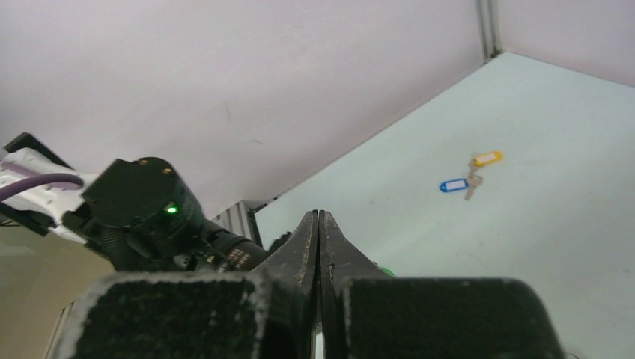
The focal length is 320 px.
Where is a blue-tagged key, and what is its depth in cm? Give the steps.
Location: (455, 185)
Edges: (439, 187), (467, 182)
Size in pixels = √((467 - 439)² + (187 - 182)²) = 28 px
Physical size ≈ 4.6 cm
Depth = focal length · physical size / size in pixels = 320 · 4.6 / 28 = 52.6 cm
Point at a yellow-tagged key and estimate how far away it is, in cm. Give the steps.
Location: (484, 158)
Edges: (474, 161), (502, 155)
Size in pixels = √((502 - 474)² + (161 - 155)²) = 29 px
Physical size ≈ 4.7 cm
Depth = focal length · physical size / size in pixels = 320 · 4.7 / 29 = 51.9 cm
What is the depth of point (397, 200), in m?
0.594
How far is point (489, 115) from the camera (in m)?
0.630
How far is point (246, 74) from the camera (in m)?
0.652
